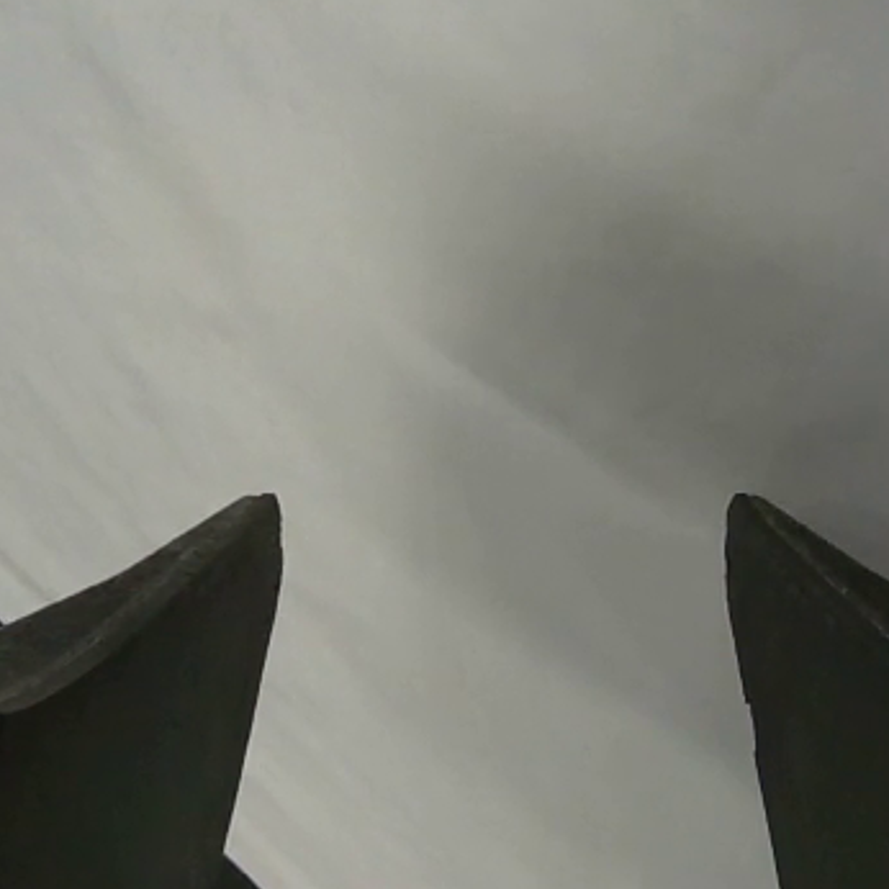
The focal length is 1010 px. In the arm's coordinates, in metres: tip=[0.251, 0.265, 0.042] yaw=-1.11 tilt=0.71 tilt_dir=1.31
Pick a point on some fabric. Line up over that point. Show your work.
Fabric: at (489, 163)
Spot straight below the gripper: (596, 444)
Offset right in the picture ≈ -0.021 m
Offset up in the picture ≈ 0.046 m
Picture right, in the arm's axes = (cos(yaw), sin(yaw)) = (cos(-1.11), sin(-1.11)) = (0.445, -0.896)
Picture up, in the arm's axes = (-sin(yaw), cos(yaw)) = (0.896, 0.445)
Move = offset right * picture right + offset up * picture up = -0.021 * (0.445, -0.896) + 0.046 * (0.896, 0.445) = (0.032, 0.039) m
Goal = tip + move = (0.251, 0.265) + (0.032, 0.039) = (0.283, 0.304) m
Length of the move = sqrt(0.032^2 + 0.039^2) = 0.050 m
Lined up to begin with (within 0.02 m)? 0.050 >= 0.02, so no
